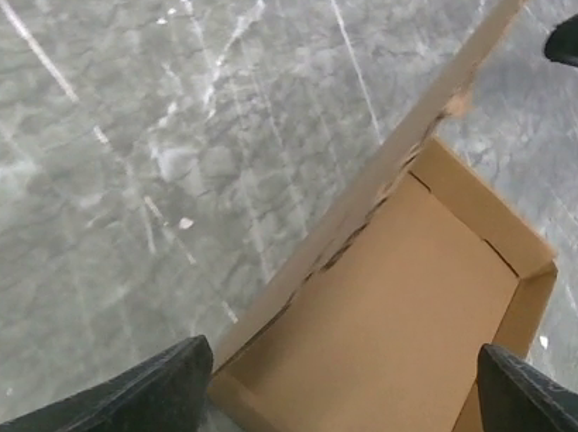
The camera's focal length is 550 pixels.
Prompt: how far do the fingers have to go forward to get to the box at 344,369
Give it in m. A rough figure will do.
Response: 0.07

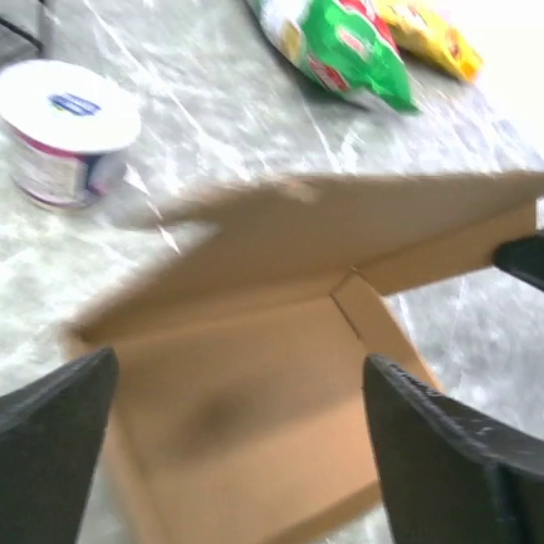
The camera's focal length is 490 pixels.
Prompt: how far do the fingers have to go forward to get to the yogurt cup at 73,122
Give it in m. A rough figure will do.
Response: 0.17

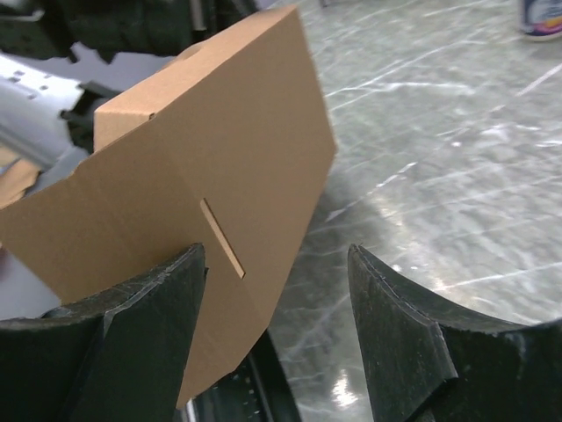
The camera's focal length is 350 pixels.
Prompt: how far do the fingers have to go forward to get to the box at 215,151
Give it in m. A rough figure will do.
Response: 0.04

